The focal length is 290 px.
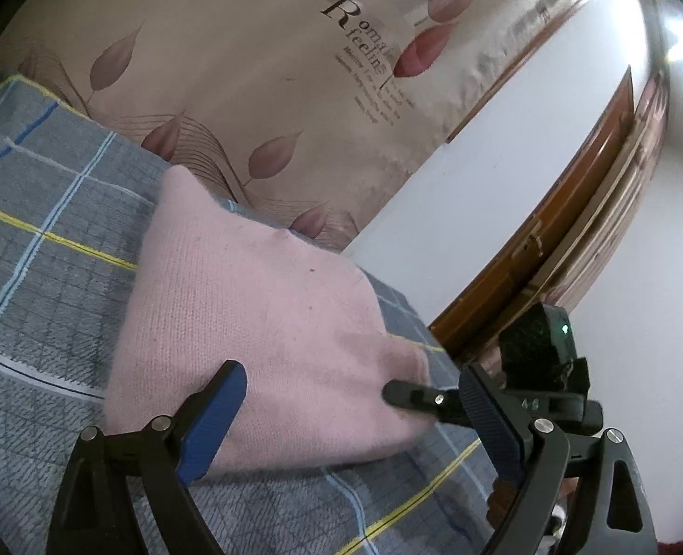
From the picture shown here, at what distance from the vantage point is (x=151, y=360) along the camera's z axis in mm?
98

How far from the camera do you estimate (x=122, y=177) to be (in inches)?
9.10

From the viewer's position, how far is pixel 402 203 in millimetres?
558

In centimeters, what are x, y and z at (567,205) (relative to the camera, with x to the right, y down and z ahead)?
(91.6, -30.0, 88.1)

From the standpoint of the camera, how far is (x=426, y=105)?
415 mm

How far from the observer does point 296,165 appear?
0.40 meters

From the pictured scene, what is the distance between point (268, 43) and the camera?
0.865ft

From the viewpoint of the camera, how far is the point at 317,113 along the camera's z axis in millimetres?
350

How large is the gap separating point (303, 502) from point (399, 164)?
50.1 centimetres

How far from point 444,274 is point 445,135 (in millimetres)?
417

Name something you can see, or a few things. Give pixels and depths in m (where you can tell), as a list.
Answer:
- beige leaf-print curtain [210,60]: 0.258 m
- pink knit garment [257,303]
- blue plaid bedspread [47,210]

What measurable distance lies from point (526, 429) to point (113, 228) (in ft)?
0.95

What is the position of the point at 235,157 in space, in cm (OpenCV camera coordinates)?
(-14.9, -16.8, 35.8)

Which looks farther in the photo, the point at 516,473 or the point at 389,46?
the point at 389,46

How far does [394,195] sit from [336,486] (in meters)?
0.50

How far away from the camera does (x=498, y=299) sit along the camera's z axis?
1.07 meters

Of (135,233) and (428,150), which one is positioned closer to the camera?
(135,233)

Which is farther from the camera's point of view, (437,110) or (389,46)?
(437,110)
